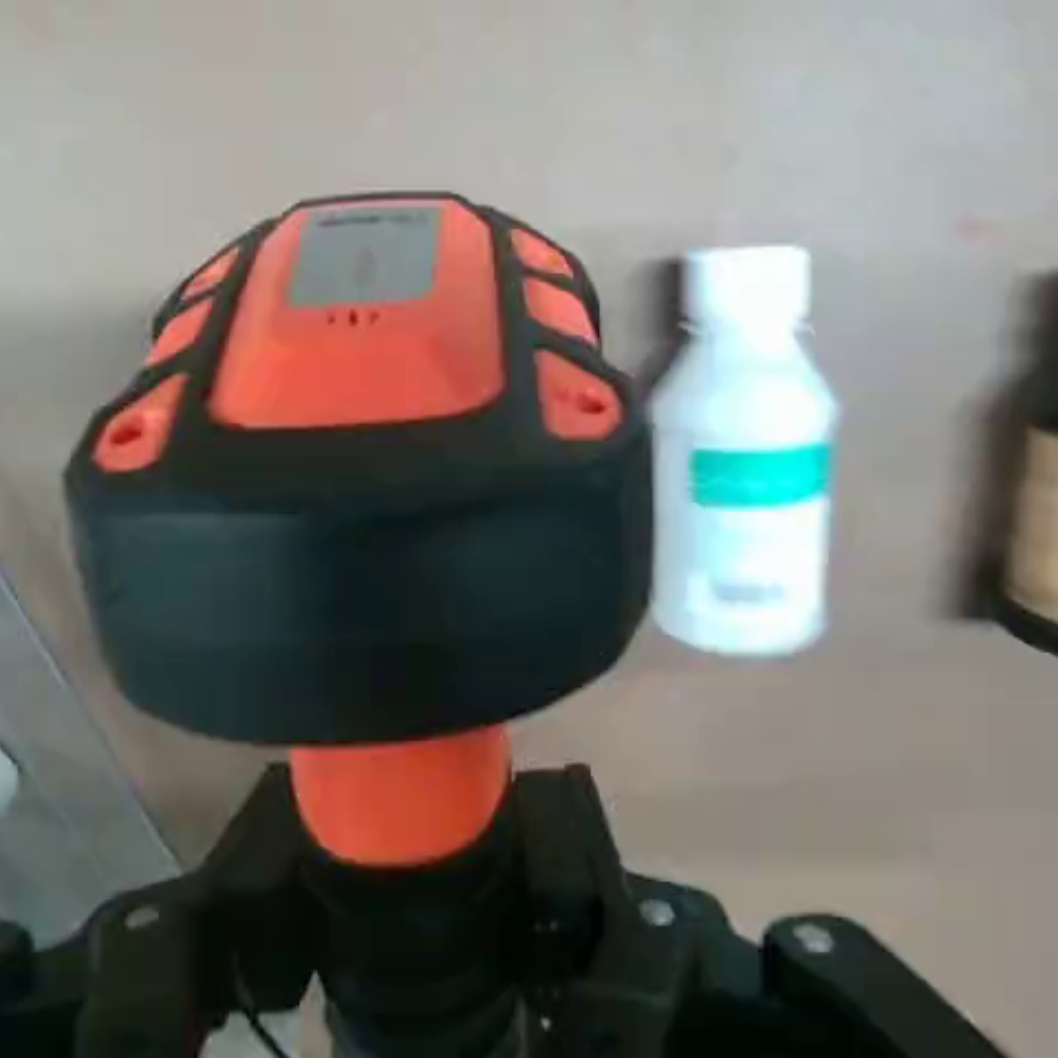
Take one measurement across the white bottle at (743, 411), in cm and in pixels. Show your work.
Real span ≈ 9.8 cm
Endpoints: (743, 250), (743, 653)
Span in the image = 653 - 250 = 403 px
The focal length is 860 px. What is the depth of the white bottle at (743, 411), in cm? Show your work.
Distance = focal length × real span / span in the image = 860 × 9.8 / 403 = 20.9 cm
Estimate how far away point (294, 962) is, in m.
0.115
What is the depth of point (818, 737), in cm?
27.4
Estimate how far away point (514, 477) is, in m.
0.074
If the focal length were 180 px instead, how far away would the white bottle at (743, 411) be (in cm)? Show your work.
Distance = focal length × real span / span in the image = 180 × 9.8 / 403 = 4.4 cm
